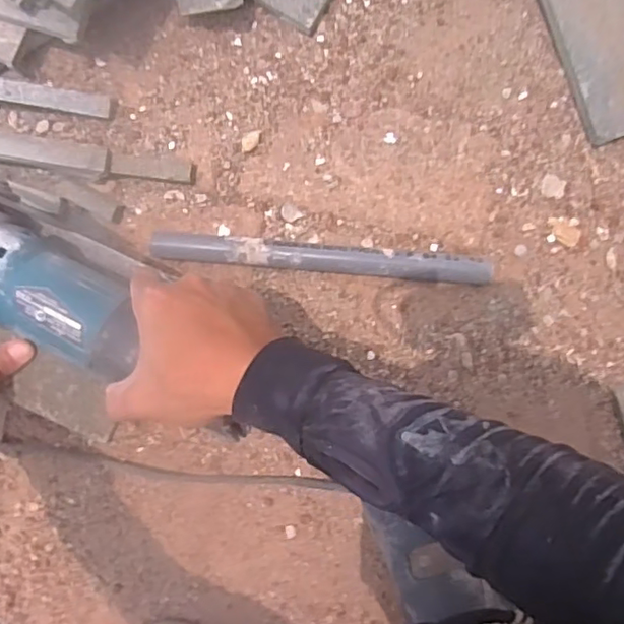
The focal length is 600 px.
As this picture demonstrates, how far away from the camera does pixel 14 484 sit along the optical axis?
532 millimetres

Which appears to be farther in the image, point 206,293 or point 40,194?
point 40,194

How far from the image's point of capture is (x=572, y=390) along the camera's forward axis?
0.499m

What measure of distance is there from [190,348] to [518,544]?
184 mm

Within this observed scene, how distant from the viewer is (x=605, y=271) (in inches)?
19.46

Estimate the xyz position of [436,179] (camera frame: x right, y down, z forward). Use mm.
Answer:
(100, -107, 486)

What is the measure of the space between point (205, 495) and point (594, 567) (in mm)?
339

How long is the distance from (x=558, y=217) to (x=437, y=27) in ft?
0.595

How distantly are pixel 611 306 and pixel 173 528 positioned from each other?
16.24 inches

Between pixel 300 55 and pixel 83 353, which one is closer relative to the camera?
pixel 83 353

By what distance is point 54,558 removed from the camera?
53.1 cm

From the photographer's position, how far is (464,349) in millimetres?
490

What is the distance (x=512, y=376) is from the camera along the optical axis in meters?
0.496

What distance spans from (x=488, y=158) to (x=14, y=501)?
0.501 metres

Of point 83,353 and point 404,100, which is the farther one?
point 404,100

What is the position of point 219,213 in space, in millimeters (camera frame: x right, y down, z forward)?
(-77, -82, 501)

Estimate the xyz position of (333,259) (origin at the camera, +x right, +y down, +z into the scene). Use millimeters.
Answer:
(17, -41, 477)

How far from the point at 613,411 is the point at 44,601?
20.37 inches

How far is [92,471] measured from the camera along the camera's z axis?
0.520 metres

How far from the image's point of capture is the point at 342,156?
1.607 ft

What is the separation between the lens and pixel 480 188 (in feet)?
1.590
